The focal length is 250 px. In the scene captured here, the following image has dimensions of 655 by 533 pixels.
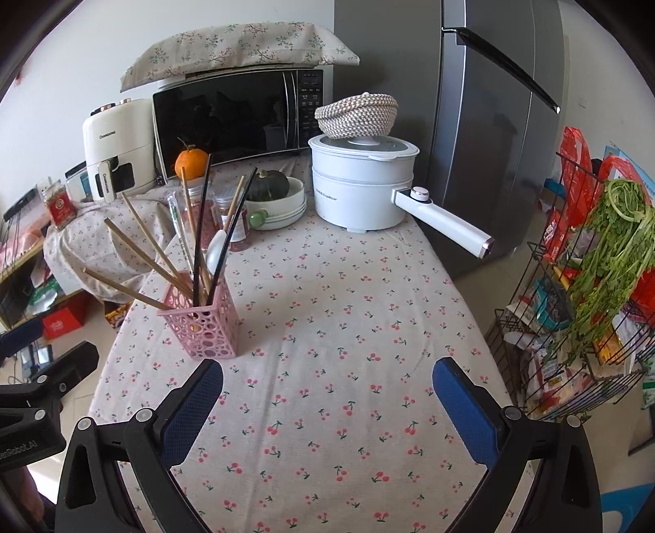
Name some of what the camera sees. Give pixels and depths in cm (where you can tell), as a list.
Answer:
- woven basket (356, 114): 41.6 cm
- white electric pot (364, 184): 45.3 cm
- squash (278, 196): 51.8 cm
- wire rack (566, 333)
- microwave (237, 118): 53.5 cm

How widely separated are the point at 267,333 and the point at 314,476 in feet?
0.653

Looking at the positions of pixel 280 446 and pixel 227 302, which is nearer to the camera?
pixel 280 446

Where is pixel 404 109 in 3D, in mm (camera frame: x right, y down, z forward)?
(206, -434, 575)

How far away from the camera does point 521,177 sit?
2.291 ft

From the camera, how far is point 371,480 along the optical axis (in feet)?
0.590

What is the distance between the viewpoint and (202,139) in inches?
20.68

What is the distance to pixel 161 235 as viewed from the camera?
0.590 metres

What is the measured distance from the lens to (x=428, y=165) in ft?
1.886

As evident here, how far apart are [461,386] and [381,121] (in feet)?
1.596

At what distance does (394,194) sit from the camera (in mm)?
465

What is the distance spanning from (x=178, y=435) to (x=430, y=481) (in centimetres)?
24.8

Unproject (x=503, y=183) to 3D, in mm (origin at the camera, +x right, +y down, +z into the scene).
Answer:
(579, -287, 658)

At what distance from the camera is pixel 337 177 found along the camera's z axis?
1.519 ft

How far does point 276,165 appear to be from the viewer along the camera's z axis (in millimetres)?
695

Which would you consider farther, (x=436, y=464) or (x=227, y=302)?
(x=227, y=302)

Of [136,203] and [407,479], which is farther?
[136,203]

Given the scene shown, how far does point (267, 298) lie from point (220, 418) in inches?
7.84
